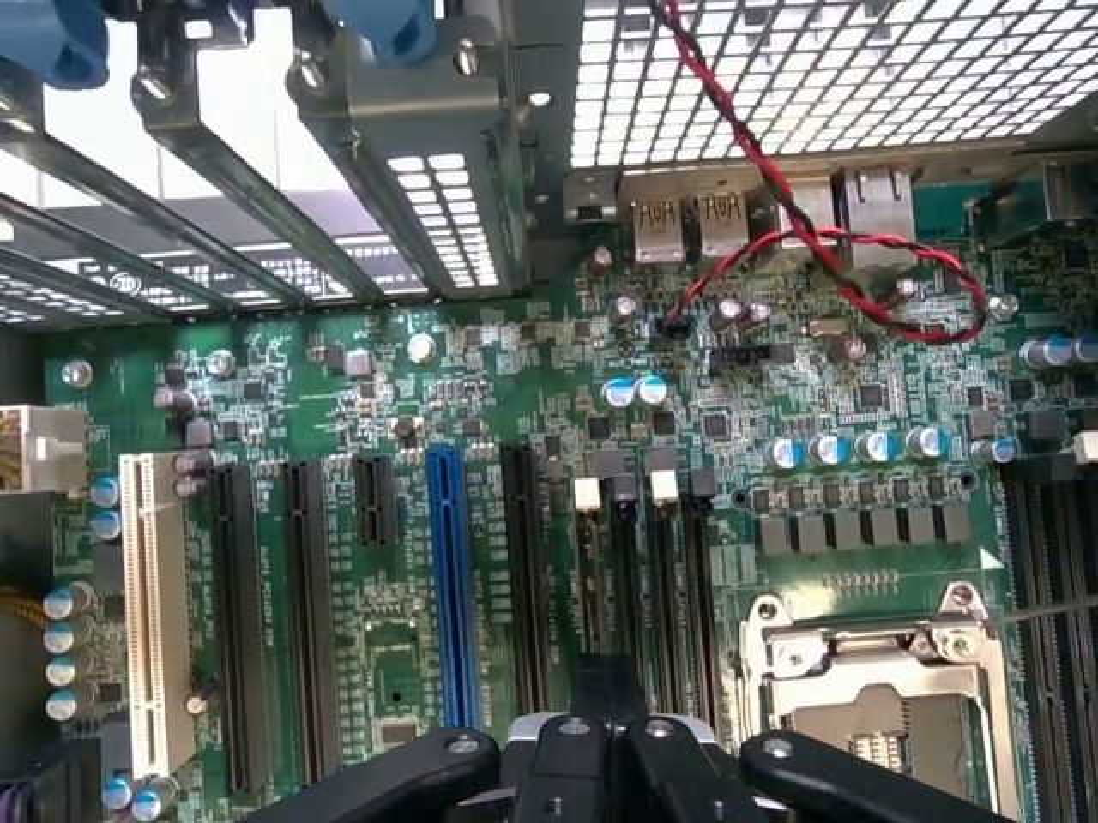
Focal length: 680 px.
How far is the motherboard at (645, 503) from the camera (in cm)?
19.5
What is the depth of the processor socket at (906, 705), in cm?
19.4
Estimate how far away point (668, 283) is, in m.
0.197
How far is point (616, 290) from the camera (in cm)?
19.7
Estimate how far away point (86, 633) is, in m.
0.189
